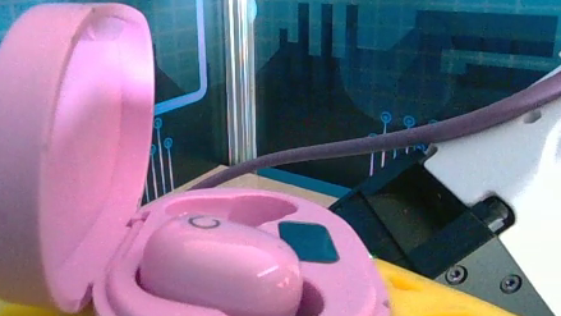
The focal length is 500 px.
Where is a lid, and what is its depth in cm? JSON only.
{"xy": [45, 127], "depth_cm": 4.7}
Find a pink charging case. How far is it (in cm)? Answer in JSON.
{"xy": [70, 129], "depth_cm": 7.1}
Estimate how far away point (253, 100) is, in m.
0.915
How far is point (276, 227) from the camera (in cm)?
8.0
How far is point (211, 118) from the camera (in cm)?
89.3
